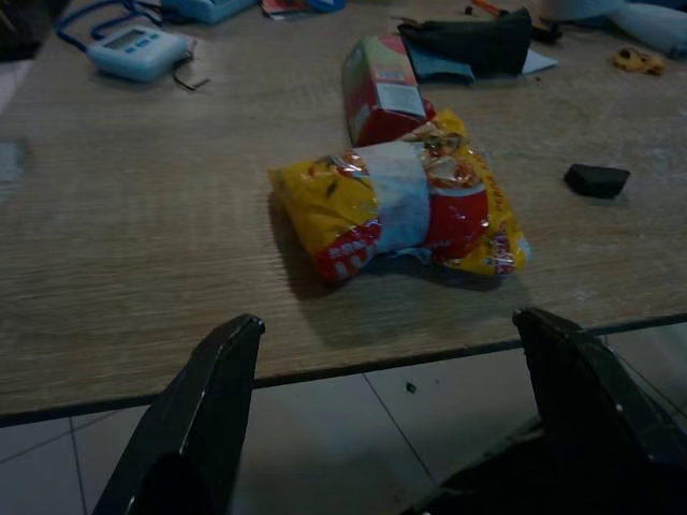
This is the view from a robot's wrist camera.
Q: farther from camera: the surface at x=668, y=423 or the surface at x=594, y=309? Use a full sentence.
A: Between the surface at x=668, y=423 and the surface at x=594, y=309, the one lying at greater depth is the surface at x=594, y=309.
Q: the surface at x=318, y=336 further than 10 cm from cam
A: yes
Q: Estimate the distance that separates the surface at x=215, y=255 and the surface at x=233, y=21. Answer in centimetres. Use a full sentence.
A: The direct distance between the surface at x=215, y=255 and the surface at x=233, y=21 works out to 30.2 cm.
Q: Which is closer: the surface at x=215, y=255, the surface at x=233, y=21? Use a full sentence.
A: Checking the surface at x=215, y=255 against the surface at x=233, y=21, the one with less depth is the surface at x=215, y=255.
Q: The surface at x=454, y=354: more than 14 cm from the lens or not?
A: yes
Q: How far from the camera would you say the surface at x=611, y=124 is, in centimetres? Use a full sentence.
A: The camera is separated from the surface at x=611, y=124 by 33.4 cm.
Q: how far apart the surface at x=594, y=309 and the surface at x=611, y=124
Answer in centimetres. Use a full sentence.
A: A string stretched from the surface at x=594, y=309 to the surface at x=611, y=124 would measure 19.6 cm.
